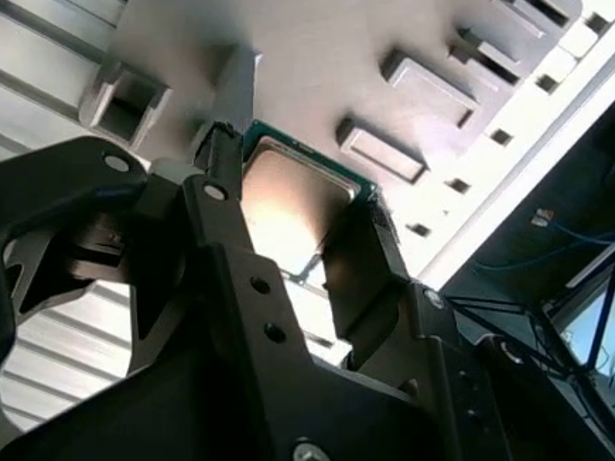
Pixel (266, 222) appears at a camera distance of 15.4 cm.
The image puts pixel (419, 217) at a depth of 39.3 cm.
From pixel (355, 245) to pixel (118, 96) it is 21.8 cm.
